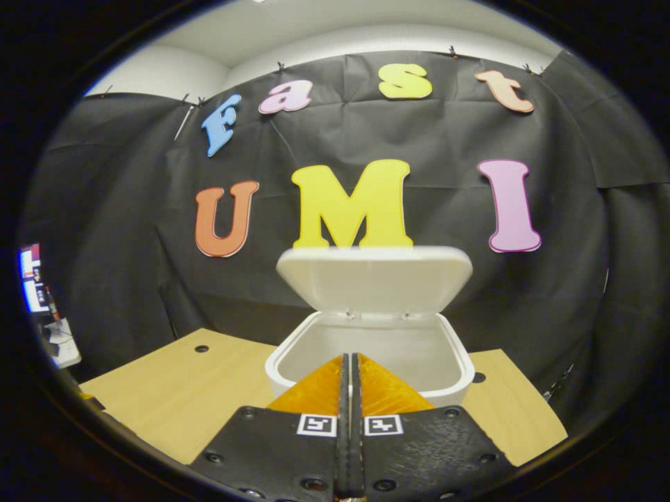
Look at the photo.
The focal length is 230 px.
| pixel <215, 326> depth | 78.6 cm |
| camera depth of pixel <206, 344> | 67.1 cm |
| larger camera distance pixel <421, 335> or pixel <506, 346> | Pixel <506, 346> |
